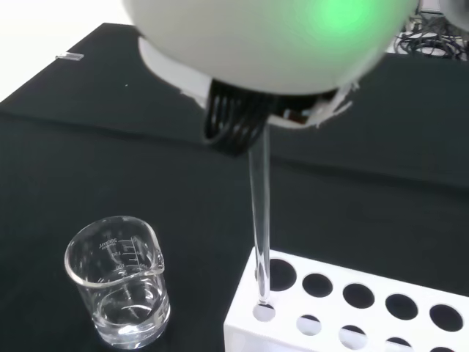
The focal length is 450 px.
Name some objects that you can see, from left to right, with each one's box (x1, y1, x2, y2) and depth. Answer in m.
- glass beaker: [64, 216, 170, 349], 0.396 m
- white test tube rack: [224, 250, 469, 352], 0.317 m

